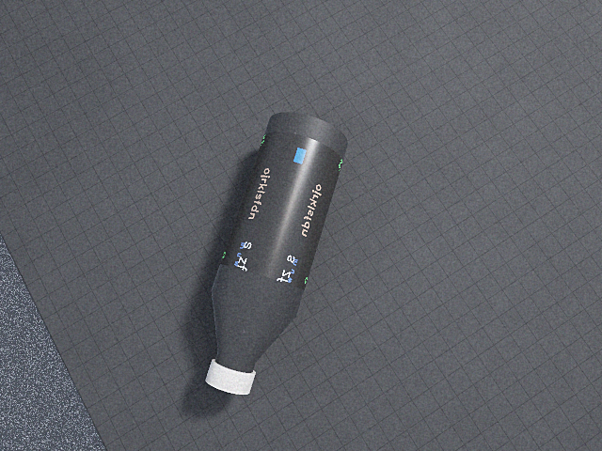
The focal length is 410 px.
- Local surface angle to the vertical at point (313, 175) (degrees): 61
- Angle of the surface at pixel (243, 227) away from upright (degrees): 49
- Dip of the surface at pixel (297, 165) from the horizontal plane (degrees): 6
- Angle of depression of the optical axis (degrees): 79
